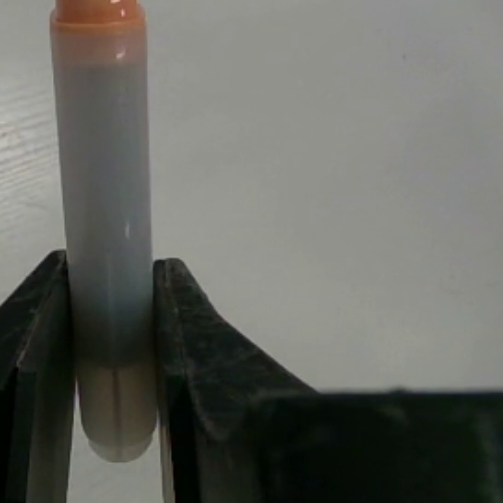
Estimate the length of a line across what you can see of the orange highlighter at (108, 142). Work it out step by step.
Actual span ~ 1.3 cm
Endpoints: (59, 145), (148, 141)
Span in pixels = sqrt((148 - 59)**2 + (145 - 141)**2) = 89 px
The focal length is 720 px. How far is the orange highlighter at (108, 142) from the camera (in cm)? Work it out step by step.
Distance from the camera = focal length * actual span / span in pixels = 720 * 1.3 / 89 = 10.5 cm
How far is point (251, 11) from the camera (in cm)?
38.9
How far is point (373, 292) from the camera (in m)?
0.356
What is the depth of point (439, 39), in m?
0.477
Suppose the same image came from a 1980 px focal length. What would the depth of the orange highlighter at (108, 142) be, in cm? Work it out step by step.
Distance from the camera = focal length * actual span / span in pixels = 1980 * 1.3 / 89 = 28.9 cm
